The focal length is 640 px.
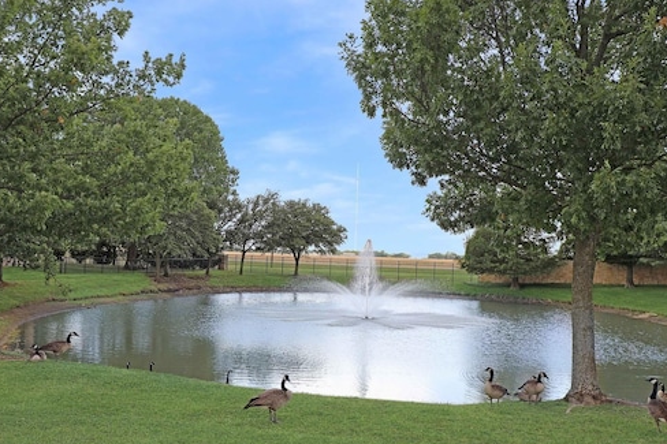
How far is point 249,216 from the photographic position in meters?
60.4

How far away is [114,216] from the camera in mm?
14476

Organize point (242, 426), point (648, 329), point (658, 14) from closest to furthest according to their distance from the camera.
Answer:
point (242, 426) → point (658, 14) → point (648, 329)

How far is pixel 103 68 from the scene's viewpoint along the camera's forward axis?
583 inches

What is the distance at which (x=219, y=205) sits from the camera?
59.1 meters

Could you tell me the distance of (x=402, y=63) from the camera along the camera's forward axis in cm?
1095

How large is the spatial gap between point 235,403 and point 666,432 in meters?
6.28

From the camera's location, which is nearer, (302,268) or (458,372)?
(458,372)

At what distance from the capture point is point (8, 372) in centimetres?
1198

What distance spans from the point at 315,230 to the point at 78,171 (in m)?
46.7

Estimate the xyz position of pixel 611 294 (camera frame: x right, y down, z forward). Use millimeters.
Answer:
(18175, 4760, 42448)

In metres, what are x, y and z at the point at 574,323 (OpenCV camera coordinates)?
(4.28, 1.80, 11.48)

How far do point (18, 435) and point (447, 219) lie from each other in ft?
35.3

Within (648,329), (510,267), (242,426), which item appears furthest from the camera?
(510,267)

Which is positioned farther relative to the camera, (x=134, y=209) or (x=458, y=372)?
(x=458, y=372)

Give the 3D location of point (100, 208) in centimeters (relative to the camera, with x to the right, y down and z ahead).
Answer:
(-524, -31, 1422)

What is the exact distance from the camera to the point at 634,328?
30297 millimetres

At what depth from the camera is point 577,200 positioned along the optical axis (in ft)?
31.7

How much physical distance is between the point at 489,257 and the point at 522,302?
6158 millimetres

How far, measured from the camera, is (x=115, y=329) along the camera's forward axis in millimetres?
24350

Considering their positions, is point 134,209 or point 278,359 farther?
point 278,359

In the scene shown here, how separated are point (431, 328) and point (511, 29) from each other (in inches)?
717

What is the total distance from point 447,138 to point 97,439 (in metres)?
7.26
